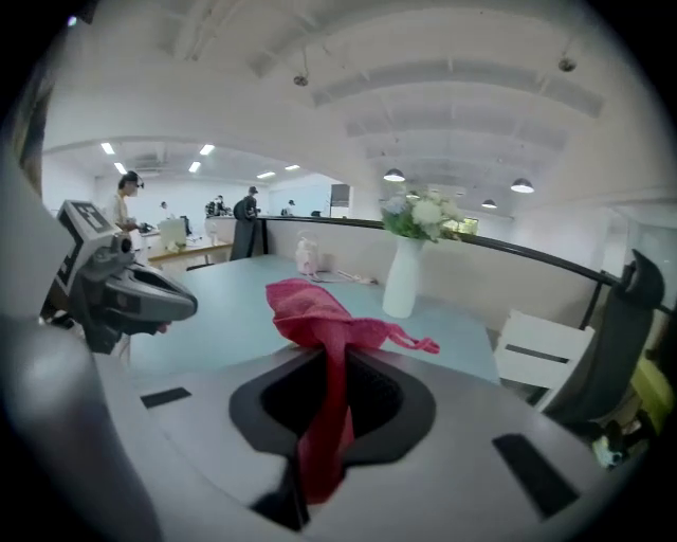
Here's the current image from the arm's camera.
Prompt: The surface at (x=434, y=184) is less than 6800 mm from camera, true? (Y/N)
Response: Y.

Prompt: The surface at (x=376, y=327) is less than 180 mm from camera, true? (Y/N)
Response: Y.

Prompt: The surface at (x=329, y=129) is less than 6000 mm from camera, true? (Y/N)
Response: Y.

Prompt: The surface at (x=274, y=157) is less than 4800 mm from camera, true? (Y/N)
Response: Y.

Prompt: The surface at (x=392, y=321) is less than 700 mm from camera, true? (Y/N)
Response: Y.

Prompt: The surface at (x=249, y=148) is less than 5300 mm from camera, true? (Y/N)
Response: Y.

